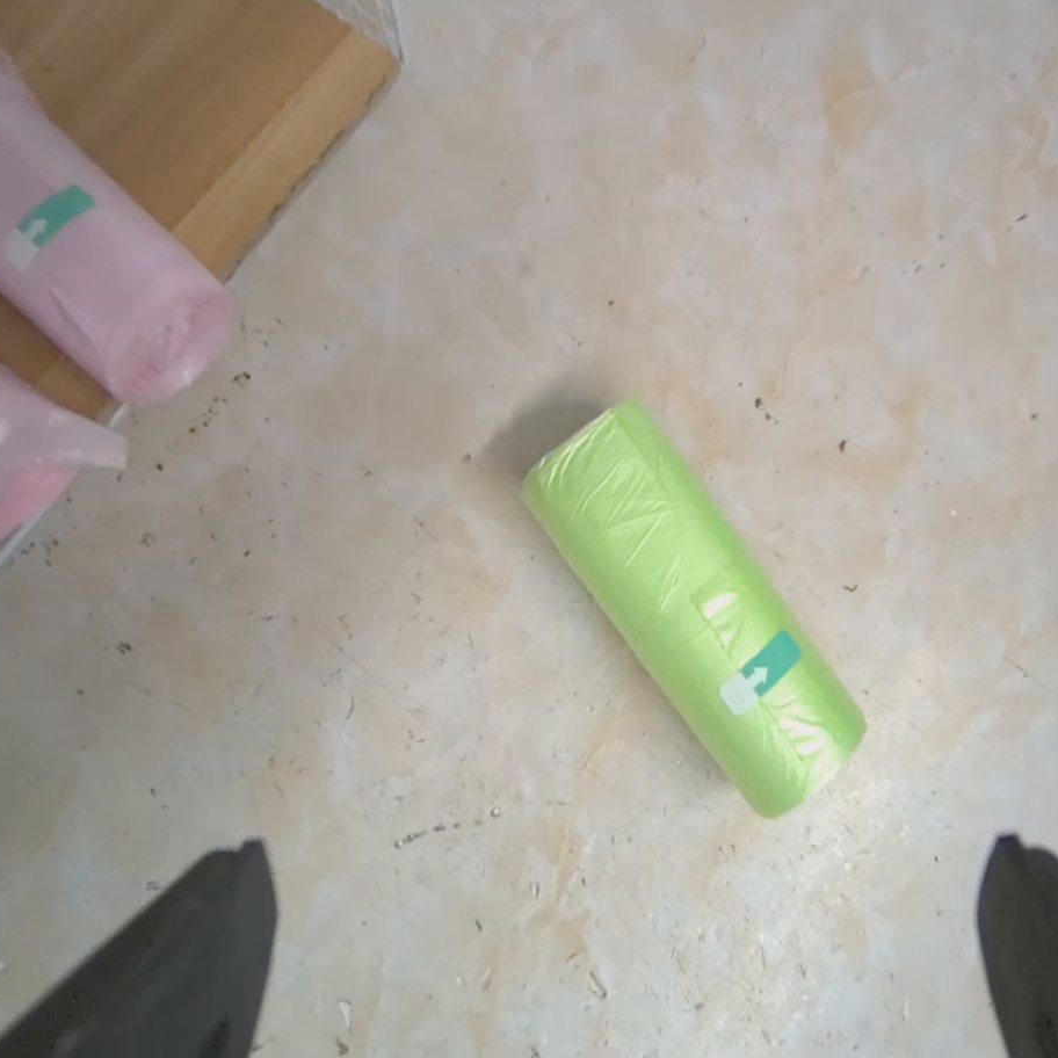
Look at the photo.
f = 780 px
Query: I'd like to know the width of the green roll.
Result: 47 millimeters.
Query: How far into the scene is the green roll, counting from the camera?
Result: 245 millimeters.
